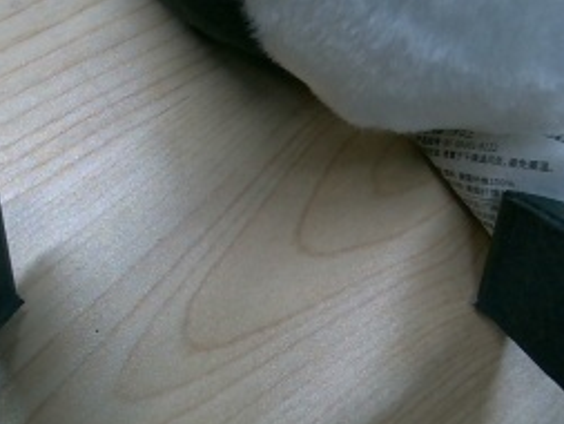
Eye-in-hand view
camera to the point at (x=375, y=222) distance pls
Measure in inches. Number only.
Answer: 4.1
In terms of distance from the camera, does the point at (x=163, y=204) exceed the point at (x=337, y=74)? Return a boolean.
Answer: true
Point to a printed white fabric care label, then give the depth in inches.
Answer: (x=489, y=170), 3.7 inches
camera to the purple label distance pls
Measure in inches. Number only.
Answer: not in view
